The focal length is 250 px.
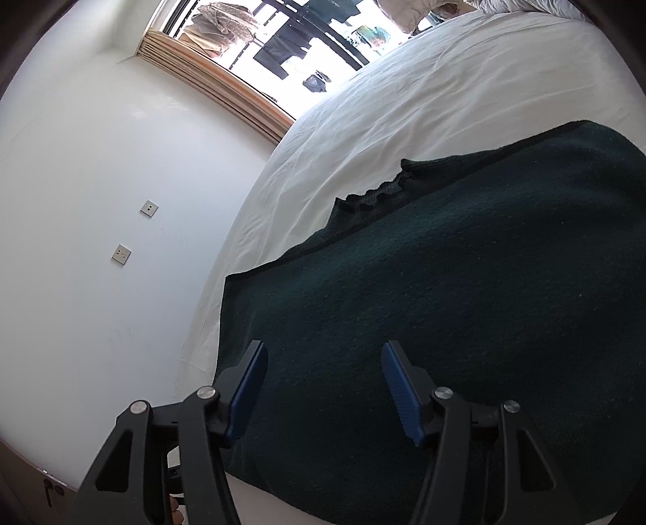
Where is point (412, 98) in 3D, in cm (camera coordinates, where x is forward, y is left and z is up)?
(30.9, -14.9, 30.4)

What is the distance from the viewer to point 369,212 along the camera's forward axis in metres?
0.212

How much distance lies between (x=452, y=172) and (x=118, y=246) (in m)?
1.354

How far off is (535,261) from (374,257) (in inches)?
4.22

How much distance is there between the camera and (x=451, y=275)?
0.124 m

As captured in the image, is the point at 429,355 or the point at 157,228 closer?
the point at 429,355

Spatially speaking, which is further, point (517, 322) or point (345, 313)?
point (345, 313)

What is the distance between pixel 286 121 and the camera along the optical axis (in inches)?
67.63

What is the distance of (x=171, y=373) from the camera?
952 mm

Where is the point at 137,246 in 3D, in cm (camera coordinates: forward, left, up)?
(98.9, 94.4, 17.4)

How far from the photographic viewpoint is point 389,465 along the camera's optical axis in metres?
0.093

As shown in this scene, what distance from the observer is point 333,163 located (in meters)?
0.381

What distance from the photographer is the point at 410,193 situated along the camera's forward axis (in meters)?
0.186

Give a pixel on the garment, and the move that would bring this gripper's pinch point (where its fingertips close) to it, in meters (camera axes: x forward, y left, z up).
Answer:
(444,283), offset (-0.004, -0.066, 0.035)

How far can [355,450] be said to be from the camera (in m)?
0.109

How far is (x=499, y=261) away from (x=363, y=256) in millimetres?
98

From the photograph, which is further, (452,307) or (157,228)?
(157,228)

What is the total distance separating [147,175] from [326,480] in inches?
63.71
